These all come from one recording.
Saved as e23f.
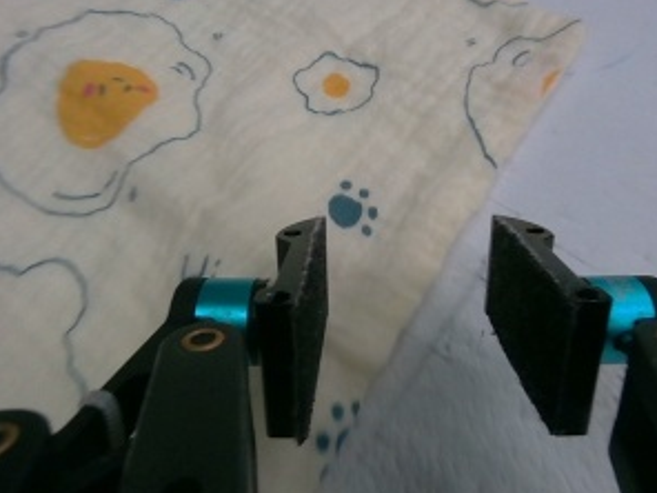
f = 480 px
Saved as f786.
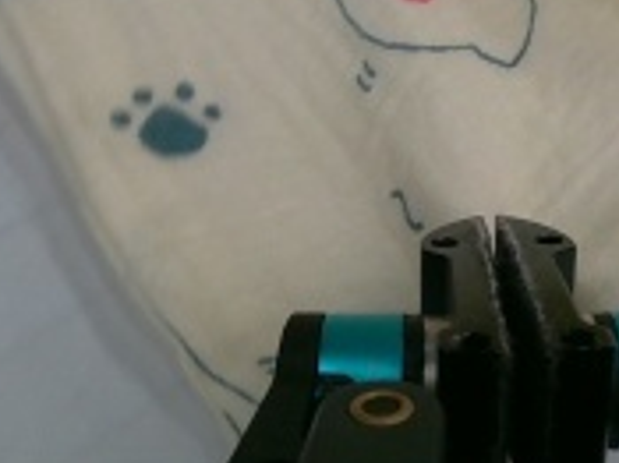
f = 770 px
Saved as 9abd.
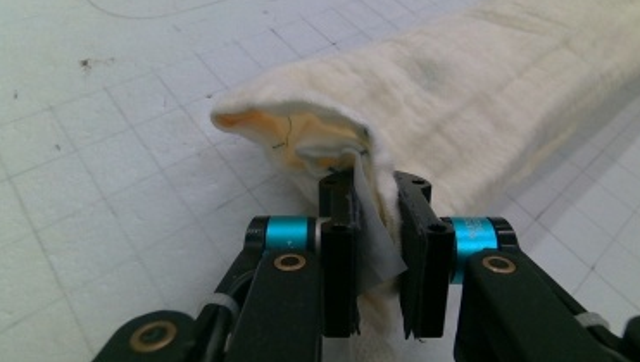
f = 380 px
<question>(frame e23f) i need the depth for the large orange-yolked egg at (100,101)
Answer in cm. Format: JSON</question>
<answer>{"estimate_cm": 15.9}</answer>
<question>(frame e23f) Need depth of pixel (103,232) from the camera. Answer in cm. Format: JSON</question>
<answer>{"estimate_cm": 13.3}</answer>
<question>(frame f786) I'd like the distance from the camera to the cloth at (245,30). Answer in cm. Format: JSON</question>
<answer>{"estimate_cm": 12.9}</answer>
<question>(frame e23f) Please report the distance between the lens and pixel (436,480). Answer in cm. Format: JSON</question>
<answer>{"estimate_cm": 9.9}</answer>
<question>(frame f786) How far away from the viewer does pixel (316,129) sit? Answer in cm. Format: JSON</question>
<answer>{"estimate_cm": 11.6}</answer>
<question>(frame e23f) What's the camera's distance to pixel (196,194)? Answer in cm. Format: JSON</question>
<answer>{"estimate_cm": 13.9}</answer>
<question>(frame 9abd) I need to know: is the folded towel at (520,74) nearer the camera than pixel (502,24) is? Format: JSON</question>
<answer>{"estimate": true}</answer>
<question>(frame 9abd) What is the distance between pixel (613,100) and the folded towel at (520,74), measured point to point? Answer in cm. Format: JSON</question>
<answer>{"estimate_cm": 9.5}</answer>
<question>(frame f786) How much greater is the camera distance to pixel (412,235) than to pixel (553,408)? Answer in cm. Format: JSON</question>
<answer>{"estimate_cm": 3.1}</answer>
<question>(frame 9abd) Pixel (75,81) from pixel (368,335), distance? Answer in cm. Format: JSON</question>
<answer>{"estimate_cm": 14.6}</answer>
